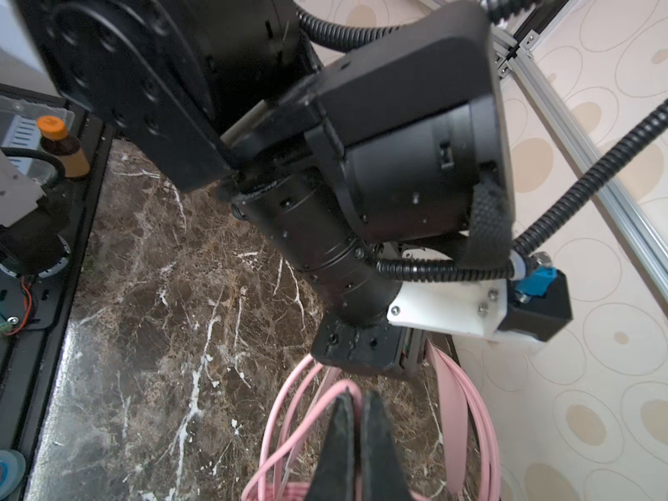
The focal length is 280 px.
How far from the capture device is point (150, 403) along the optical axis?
42.6 cm

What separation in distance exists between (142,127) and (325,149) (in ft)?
0.20

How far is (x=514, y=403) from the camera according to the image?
1.842 feet

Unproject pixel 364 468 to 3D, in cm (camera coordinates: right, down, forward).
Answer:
(0.7, 4.8, 6.6)

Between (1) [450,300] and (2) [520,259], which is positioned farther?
(1) [450,300]

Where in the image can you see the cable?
[267, 427]

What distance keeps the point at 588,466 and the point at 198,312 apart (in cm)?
70.6

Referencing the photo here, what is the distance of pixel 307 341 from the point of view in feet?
1.79

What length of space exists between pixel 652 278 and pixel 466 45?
50.9 cm

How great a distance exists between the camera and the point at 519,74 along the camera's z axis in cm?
54.8

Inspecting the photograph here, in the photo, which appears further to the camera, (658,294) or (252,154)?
(658,294)

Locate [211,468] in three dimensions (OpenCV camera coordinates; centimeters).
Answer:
(-17.1, 28.7, 41.6)

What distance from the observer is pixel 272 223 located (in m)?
0.14

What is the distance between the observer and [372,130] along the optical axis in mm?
91

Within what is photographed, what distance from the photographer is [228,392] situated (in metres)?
0.46

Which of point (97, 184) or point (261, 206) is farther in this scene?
point (97, 184)

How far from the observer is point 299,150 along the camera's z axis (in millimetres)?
110

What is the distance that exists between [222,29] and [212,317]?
48.0 centimetres
